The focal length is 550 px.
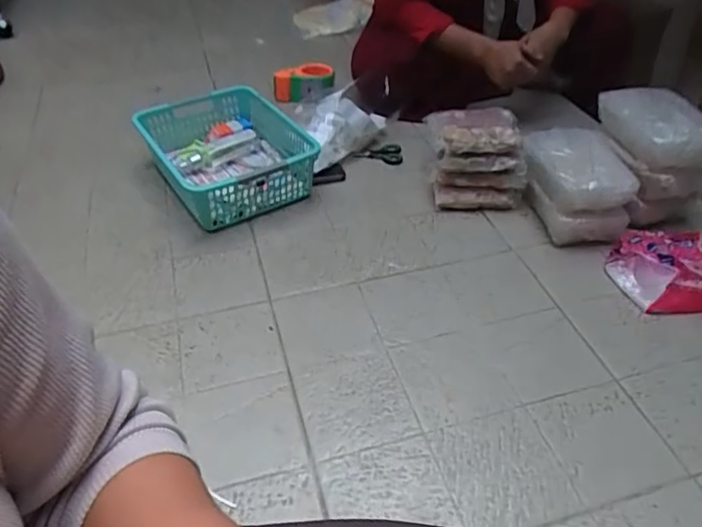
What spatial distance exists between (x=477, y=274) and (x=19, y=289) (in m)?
0.71

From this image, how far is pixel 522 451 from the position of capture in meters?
0.64

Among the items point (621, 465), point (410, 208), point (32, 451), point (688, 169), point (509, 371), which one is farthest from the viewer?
point (410, 208)

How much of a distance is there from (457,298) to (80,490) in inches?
24.20

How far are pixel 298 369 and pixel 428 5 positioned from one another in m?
0.87

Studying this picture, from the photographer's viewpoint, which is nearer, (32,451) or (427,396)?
(32,451)

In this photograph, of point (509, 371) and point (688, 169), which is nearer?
point (509, 371)

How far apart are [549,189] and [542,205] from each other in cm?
3.5

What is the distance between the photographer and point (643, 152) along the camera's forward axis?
852mm

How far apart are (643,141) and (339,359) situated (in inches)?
23.70

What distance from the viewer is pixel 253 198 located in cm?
93.2

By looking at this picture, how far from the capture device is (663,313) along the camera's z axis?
78.8cm

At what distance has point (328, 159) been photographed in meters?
1.03

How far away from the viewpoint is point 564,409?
0.67 metres

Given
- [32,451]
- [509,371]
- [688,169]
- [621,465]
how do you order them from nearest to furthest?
1. [32,451]
2. [621,465]
3. [509,371]
4. [688,169]

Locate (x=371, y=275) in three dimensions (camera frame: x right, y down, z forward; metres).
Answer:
(0.032, 0.019, 0.859)

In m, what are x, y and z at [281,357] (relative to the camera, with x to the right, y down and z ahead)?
(-0.093, 0.125, 0.733)

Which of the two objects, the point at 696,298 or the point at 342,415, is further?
the point at 696,298

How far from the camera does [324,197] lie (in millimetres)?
1031

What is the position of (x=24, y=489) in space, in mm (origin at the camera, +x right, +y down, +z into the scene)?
(-155, 107, 261)

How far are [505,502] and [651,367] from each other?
287 mm

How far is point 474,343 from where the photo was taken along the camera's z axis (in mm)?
750

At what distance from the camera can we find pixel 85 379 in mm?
268
